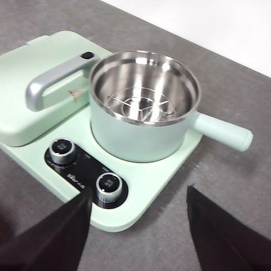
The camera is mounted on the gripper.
side-to-side offset of the rack visible at 144,90 from fingertips
(Unit: inches)
right by 0.4 in
